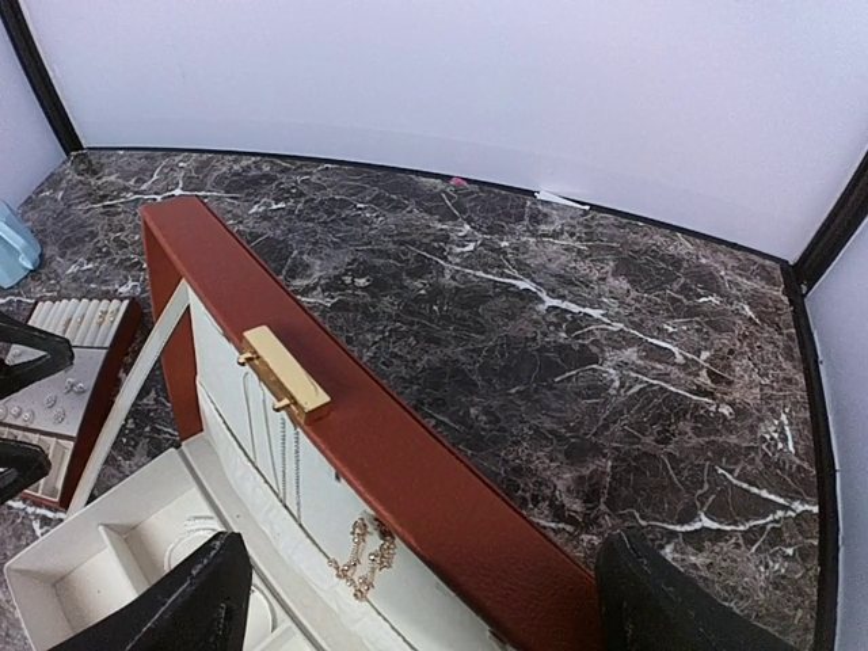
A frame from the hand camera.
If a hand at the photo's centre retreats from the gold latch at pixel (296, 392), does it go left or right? Right
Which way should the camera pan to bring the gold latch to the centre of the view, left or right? Left
